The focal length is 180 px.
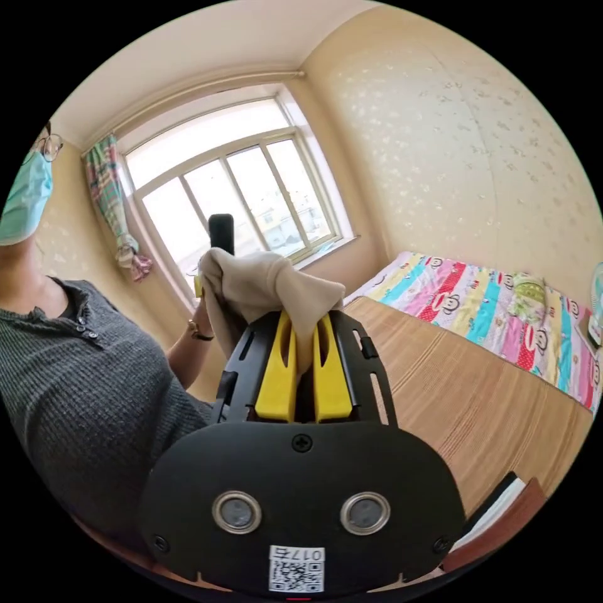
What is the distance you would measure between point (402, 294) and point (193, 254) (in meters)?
1.83

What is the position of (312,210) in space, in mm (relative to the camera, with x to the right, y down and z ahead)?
(124, -1099, 1783)

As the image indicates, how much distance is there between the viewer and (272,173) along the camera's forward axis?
145.3 centimetres

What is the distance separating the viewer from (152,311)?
1.20 metres

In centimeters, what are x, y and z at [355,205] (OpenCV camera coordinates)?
(58.6, -112.7, 167.1)

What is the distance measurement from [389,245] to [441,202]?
81.8cm

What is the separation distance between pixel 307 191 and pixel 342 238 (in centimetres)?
65.6

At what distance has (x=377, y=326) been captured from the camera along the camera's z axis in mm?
1080

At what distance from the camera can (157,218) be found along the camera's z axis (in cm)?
116.5

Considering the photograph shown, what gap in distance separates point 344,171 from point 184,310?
2074 millimetres

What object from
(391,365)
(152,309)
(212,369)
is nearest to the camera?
(391,365)

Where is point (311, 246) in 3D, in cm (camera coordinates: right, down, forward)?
(10.9, -68.9, 187.2)

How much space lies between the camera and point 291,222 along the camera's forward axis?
1.72 m

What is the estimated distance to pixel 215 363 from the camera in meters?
1.66

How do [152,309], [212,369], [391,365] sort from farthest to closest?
[212,369]
[152,309]
[391,365]

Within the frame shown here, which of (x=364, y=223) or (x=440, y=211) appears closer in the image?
(x=440, y=211)

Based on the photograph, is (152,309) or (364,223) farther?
(364,223)

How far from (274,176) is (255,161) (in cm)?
25.9

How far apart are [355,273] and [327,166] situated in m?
1.21

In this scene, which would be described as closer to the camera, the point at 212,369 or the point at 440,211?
the point at 440,211

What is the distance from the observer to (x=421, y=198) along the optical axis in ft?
3.73

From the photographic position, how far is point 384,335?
996 mm

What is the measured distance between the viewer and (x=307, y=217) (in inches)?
70.36
